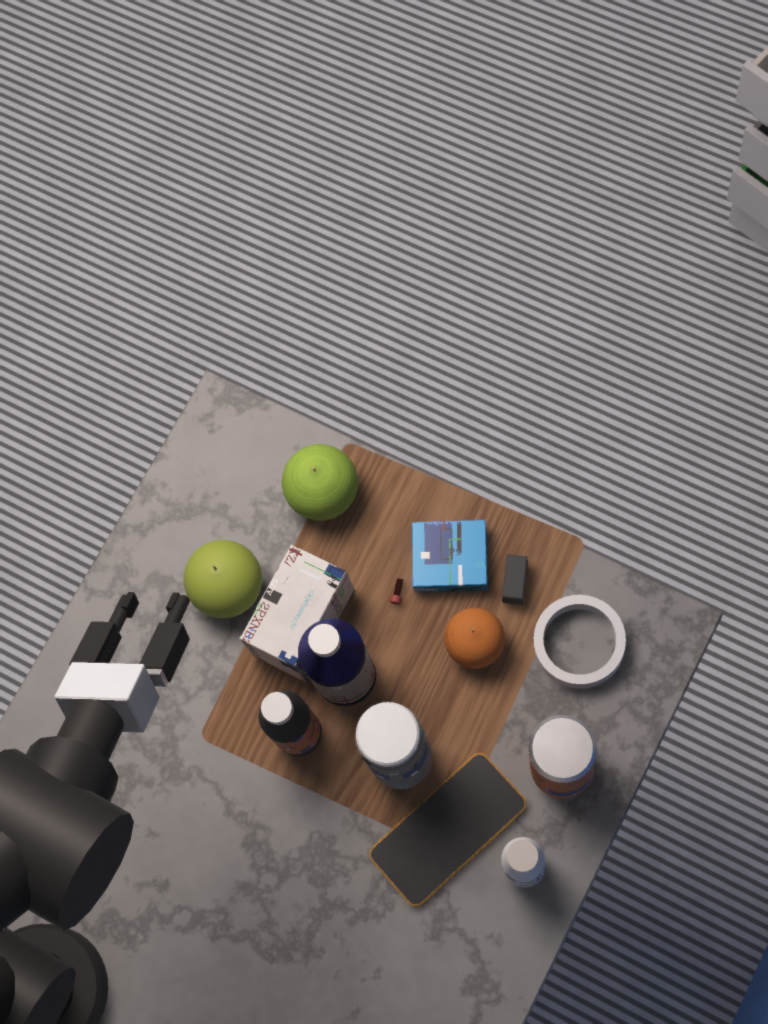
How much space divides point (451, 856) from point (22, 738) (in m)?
0.480

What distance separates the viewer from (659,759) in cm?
253.5

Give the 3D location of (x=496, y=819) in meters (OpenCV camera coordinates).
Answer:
(0.115, 0.316, 1.664)

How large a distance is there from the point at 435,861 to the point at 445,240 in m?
1.451

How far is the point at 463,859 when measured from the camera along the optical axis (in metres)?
1.655

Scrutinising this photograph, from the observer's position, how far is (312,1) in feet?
9.912

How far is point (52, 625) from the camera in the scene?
2.703 metres

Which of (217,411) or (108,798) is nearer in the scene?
(108,798)

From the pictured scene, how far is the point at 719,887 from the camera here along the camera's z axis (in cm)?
246.8

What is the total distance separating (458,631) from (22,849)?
602mm

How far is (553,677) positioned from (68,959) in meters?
0.572

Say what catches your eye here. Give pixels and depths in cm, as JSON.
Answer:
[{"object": "bottle", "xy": [290, 723], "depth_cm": 160.1}]

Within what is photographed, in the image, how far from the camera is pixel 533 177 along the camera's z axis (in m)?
2.864

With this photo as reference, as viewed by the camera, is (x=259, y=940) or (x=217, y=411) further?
(x=217, y=411)

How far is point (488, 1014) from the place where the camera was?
161.6cm

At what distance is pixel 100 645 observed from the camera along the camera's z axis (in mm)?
1390

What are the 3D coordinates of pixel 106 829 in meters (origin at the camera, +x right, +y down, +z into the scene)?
(-0.208, 0.238, 1.215)

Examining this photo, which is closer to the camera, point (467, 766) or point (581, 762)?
point (581, 762)
